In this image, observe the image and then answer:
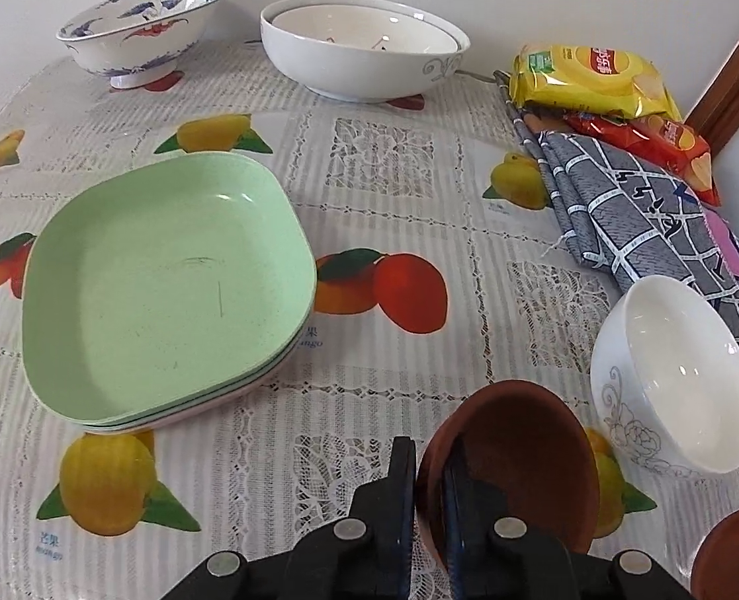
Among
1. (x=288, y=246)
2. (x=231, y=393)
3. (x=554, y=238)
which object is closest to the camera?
(x=231, y=393)

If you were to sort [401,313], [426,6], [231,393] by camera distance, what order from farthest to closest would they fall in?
[426,6]
[401,313]
[231,393]

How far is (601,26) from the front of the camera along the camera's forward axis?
1.261ft

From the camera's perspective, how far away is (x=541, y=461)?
12.1cm

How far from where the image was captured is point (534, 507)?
116 millimetres

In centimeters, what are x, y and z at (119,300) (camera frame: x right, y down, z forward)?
(-12.8, -0.3, 18.0)

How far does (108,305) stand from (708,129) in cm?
76.4

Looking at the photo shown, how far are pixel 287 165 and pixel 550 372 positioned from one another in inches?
8.64

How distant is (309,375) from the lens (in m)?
0.191

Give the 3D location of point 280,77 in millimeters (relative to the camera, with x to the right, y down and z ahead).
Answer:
(-94, -222, 356)

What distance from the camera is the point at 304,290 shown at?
171 mm

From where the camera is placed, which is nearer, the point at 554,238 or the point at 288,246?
the point at 288,246

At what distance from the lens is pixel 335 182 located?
0.889 feet

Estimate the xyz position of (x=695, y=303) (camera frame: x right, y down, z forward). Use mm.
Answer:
(204, -4, 197)

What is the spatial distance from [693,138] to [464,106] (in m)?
0.281

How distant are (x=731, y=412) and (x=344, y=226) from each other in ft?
0.887

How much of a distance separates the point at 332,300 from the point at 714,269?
33.8 centimetres

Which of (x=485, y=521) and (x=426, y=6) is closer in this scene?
(x=485, y=521)

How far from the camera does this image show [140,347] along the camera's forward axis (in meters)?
0.170

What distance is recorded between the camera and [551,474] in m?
0.118

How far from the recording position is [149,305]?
0.597ft

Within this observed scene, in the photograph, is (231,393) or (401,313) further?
(401,313)

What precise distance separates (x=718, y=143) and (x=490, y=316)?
1.905 feet
